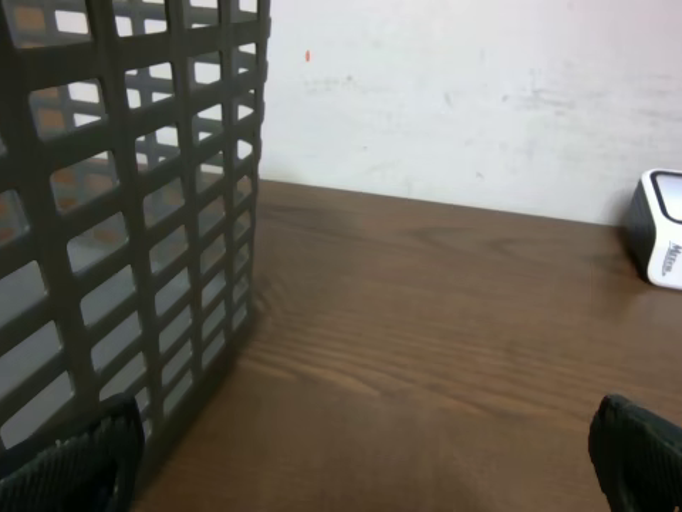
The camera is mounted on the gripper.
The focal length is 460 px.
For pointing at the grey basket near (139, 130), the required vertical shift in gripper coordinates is up.
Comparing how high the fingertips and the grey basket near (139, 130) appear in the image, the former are lower.
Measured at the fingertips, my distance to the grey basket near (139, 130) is 0.125 m.
